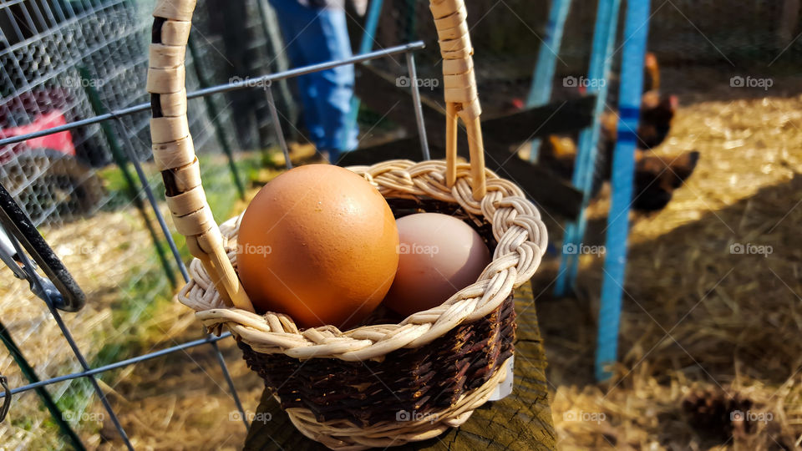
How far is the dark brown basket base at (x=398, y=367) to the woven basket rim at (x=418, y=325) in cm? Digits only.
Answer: 1.4
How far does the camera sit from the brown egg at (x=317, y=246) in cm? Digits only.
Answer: 21.4
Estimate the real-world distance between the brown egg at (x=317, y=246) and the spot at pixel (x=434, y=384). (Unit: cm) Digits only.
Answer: 5.5
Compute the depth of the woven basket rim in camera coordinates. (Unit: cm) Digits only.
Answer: 19.2
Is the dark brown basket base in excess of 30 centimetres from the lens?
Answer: no
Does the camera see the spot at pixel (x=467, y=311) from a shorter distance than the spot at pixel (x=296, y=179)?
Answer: yes
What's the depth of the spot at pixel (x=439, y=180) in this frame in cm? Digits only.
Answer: 26.6
